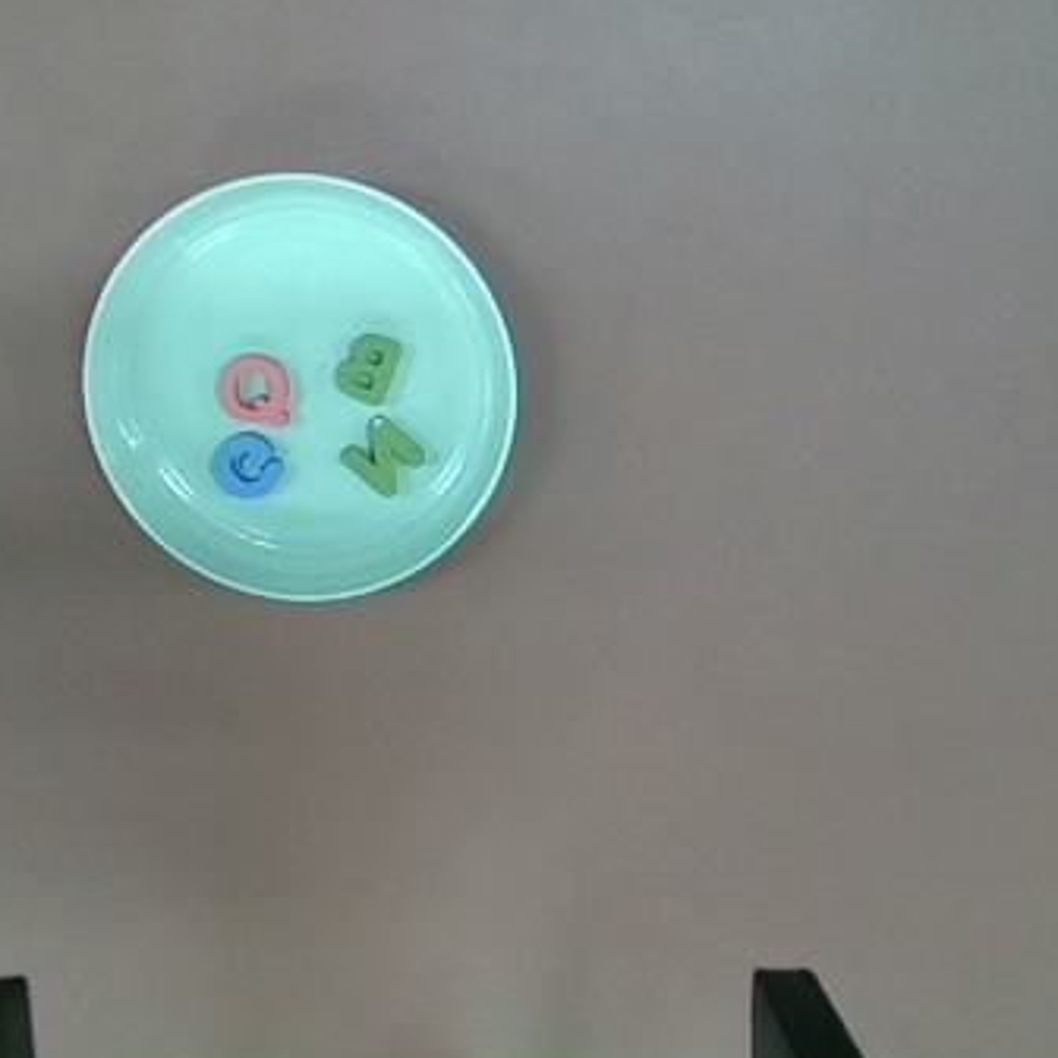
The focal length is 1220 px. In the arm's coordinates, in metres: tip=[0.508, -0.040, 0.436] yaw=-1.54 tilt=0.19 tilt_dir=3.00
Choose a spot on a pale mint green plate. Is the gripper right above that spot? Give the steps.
Pale mint green plate: pixel (316, 275)
Going straight down, the gripper lands at: (469, 397)
Offset right in the picture ≈ -0.070 m
Offset up in the picture ≈ 0.057 m
Picture right, in the arm's axes = (cos(yaw), sin(yaw)) = (cos(-1.54), sin(-1.54)) = (0.031, -1.000)
Picture up, in the arm's axes = (-sin(yaw), cos(yaw)) = (1.000, 0.031)
Move = offset right × picture right + offset up × picture up = -0.070 × (0.031, -1.000) + 0.057 × (1.000, 0.031) = (0.055, 0.072) m
Goal = tip + move = (0.508, -0.040) + (0.055, 0.072) = (0.563, 0.032) m
Length of the move = √(0.055² + 0.072²) = 0.091 m
Lined up (within 0.02 m)? 0.091 ≥ 0.02, so no
